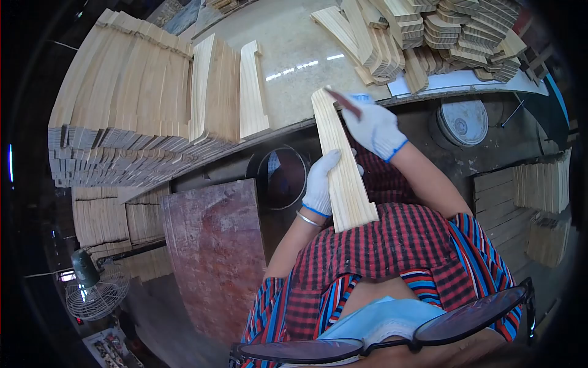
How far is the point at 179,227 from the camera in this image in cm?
80.4

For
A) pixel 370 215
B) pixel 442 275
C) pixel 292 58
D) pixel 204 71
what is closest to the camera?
pixel 442 275

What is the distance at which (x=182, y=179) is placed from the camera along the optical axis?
136.5 cm

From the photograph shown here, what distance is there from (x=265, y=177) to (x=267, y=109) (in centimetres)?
59.4

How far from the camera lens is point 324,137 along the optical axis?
35.9 centimetres

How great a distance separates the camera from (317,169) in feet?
1.09

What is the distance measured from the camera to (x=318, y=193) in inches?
13.13

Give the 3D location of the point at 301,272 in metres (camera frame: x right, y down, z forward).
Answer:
(0.006, 0.128, 0.248)

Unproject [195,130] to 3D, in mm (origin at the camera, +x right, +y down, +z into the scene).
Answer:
(-213, -110, 342)

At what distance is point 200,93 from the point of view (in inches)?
13.37

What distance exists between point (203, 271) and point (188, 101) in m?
0.76

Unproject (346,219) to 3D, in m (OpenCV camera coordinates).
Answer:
(0.083, 0.062, 0.313)

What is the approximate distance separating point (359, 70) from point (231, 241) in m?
0.71

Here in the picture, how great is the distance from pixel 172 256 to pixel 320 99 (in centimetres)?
106.6

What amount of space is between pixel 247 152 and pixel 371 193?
94.0cm

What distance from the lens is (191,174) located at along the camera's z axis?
1.32 m

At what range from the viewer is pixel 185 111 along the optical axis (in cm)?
35.6

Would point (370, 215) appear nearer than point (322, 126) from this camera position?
Yes

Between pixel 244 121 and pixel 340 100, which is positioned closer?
pixel 340 100

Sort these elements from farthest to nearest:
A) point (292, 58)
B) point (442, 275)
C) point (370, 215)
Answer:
point (292, 58) → point (370, 215) → point (442, 275)

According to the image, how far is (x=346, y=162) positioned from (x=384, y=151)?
7.2 cm

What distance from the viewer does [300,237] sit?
354 millimetres

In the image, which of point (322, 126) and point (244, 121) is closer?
point (322, 126)
